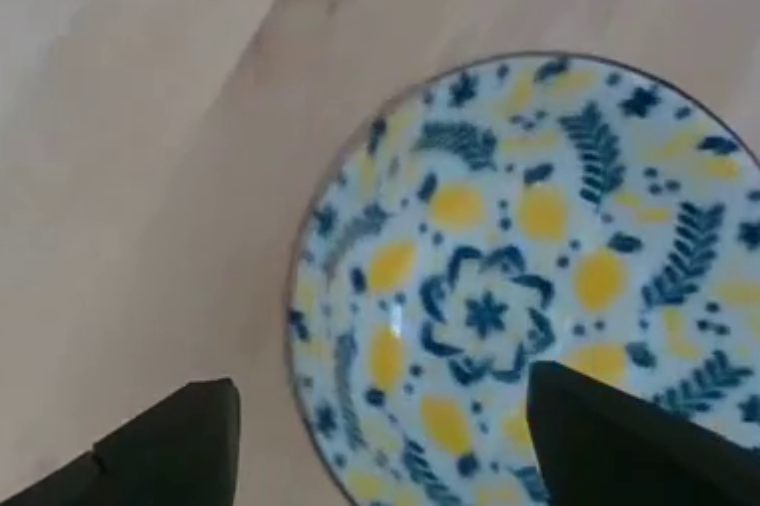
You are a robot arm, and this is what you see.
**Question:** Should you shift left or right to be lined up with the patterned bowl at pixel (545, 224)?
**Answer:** Confirmed: right.

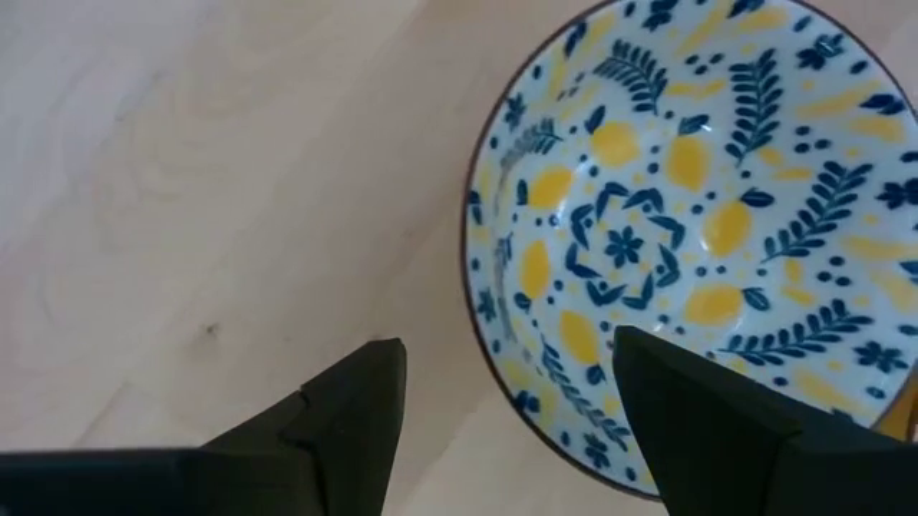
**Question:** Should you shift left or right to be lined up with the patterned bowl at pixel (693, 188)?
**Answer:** Confirmed: right.

